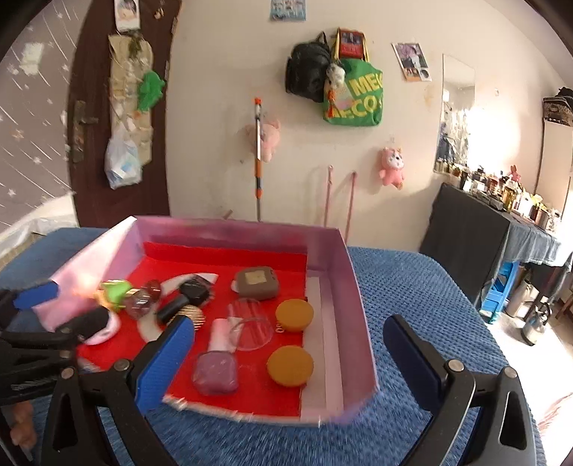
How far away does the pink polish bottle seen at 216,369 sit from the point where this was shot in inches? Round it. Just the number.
6
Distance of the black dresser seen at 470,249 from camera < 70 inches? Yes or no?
Yes.
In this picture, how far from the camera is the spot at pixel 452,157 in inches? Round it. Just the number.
47
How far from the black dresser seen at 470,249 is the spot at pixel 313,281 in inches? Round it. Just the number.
44
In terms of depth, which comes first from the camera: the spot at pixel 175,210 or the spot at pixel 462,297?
spot at pixel 462,297
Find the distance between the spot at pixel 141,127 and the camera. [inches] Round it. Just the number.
37
